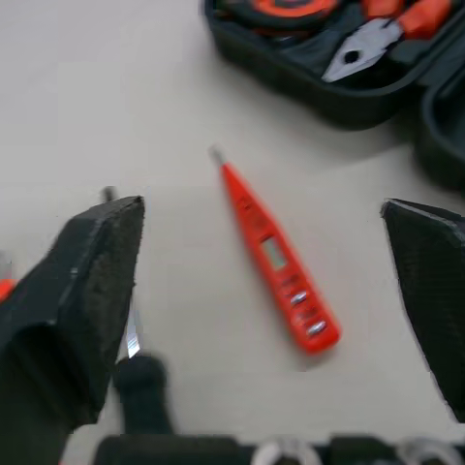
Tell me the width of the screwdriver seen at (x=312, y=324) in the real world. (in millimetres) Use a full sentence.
The breadth of the screwdriver seen at (x=312, y=324) is about 19 millimeters.
